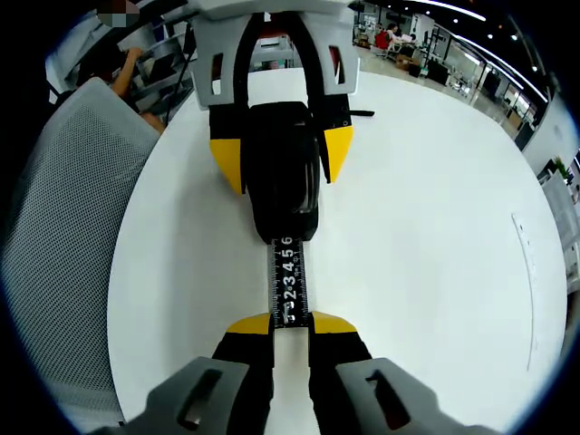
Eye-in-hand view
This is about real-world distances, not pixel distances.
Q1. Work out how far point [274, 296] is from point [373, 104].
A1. approx. 12.4 inches

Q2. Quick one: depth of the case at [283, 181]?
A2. approx. 3.9 inches

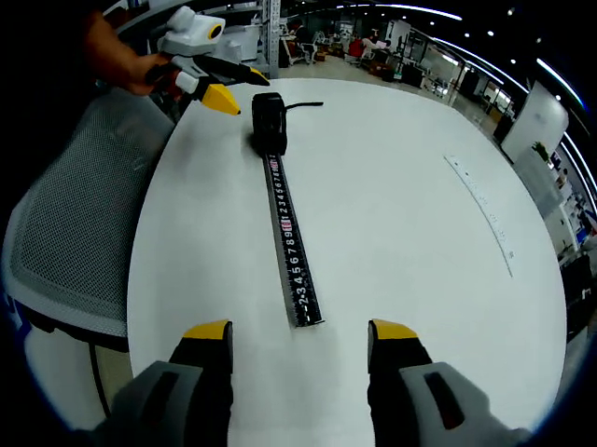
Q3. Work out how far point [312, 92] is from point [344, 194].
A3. approx. 14.5 inches

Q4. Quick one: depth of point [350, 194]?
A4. approx. 9.7 inches

